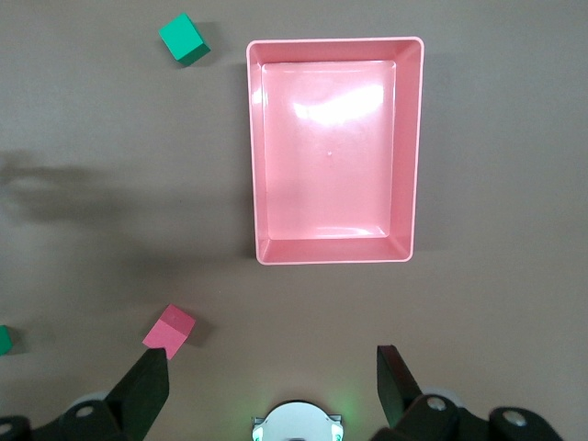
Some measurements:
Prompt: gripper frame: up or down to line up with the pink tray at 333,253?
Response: To aim directly at the pink tray at 333,253, the end effector must shift, in its own frame, down.

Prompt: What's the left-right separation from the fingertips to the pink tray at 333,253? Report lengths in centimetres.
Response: For the pink tray at 333,253: 7.5cm to the right.

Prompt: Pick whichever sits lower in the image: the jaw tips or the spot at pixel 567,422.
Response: The spot at pixel 567,422 is lower in the image.

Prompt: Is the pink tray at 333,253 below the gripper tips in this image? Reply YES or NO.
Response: NO.

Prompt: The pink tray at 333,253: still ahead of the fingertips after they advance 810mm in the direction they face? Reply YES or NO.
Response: NO

